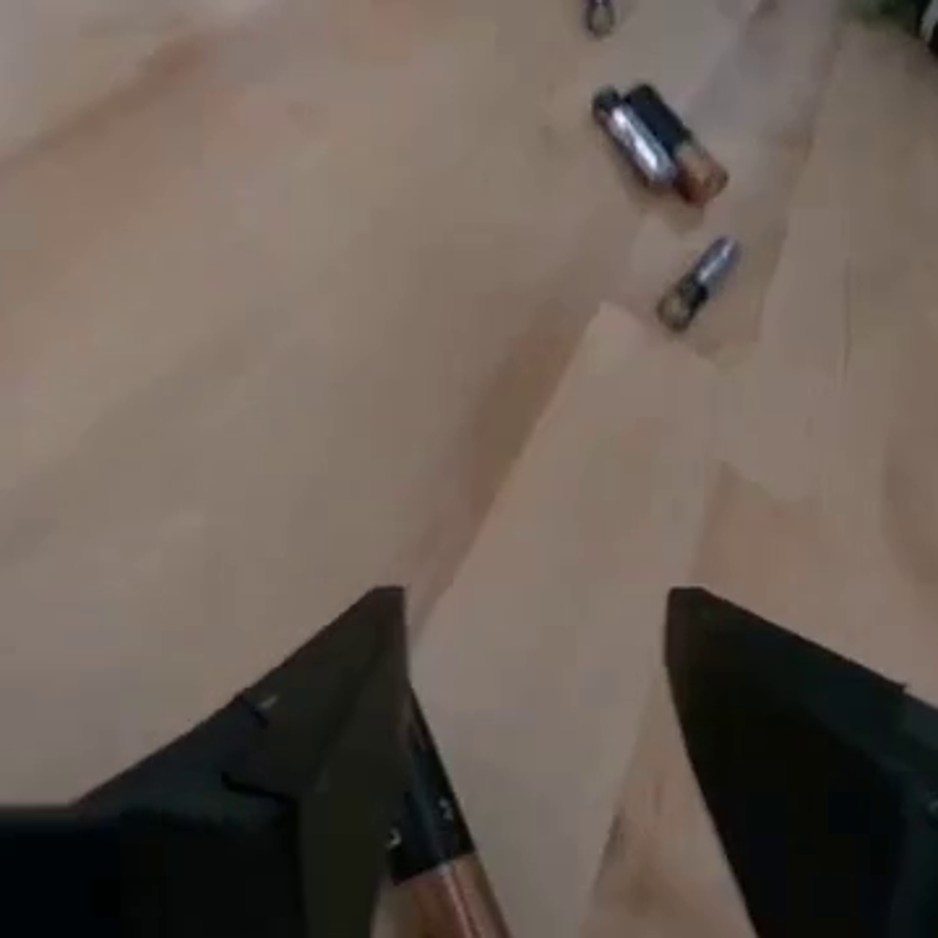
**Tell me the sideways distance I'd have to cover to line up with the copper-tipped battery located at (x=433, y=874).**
It's 0.014 meters to the left.

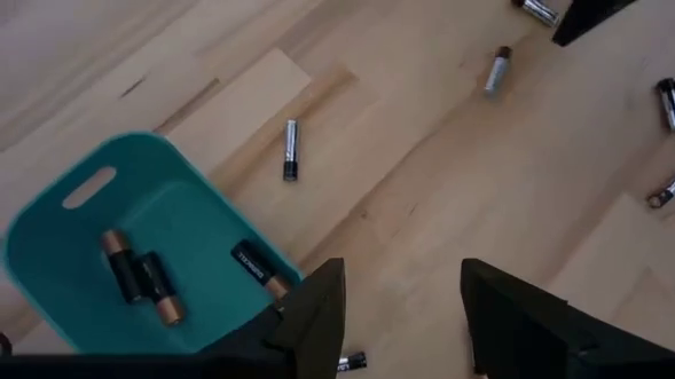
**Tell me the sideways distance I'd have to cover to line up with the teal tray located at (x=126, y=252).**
It's 0.169 meters to the left.

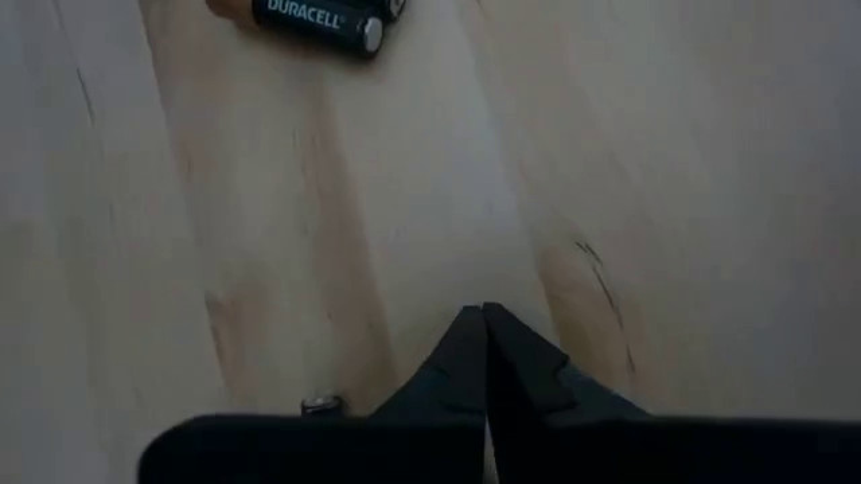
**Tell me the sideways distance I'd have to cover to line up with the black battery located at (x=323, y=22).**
It's 0.038 meters to the left.

